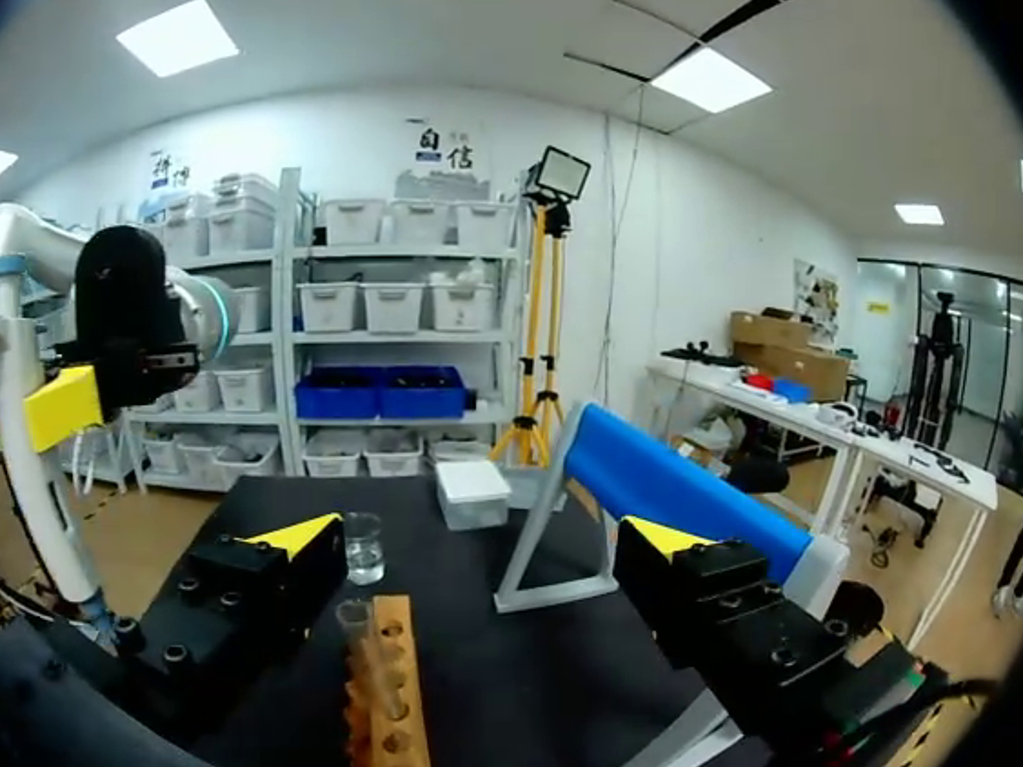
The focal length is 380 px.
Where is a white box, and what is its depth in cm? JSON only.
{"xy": [393, 302], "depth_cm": 168.1}
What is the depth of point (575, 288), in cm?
248.3
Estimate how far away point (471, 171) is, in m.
2.177
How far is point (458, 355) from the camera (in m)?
2.415
